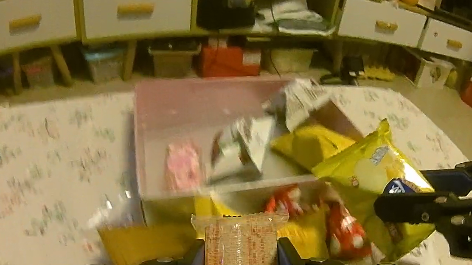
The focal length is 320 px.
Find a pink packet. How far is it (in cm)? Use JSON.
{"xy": [182, 165], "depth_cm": 30.7}
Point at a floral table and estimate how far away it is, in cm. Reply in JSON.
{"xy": [14, 182], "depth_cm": 29.9}
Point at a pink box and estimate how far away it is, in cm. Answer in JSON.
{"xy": [197, 106], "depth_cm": 42.5}
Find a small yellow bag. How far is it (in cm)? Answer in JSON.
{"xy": [311, 142], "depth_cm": 33.0}
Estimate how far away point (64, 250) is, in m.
0.253
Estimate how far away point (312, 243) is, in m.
0.229
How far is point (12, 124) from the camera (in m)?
0.369
